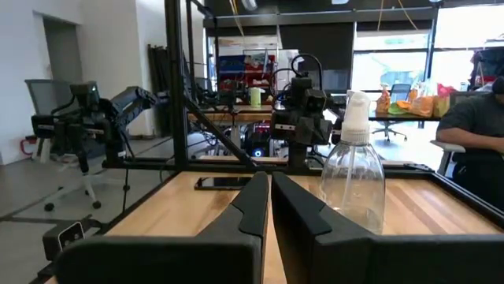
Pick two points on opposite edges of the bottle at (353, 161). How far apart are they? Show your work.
Actual size ≈ 6.1 cm
Edges: (326, 160), (380, 163)
Size in the image = √((380 - 326)² + (163 - 160)²) = 54 px
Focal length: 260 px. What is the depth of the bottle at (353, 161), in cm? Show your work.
Depth = focal length × actual size / size in the image = 260 × 6.1 / 54 = 29.4 cm
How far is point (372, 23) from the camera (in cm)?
388.2
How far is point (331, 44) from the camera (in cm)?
403.9
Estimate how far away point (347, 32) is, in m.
3.977
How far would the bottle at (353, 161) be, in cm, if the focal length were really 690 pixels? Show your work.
Depth = focal length × actual size / size in the image = 690 × 6.1 / 54 = 77.9 cm
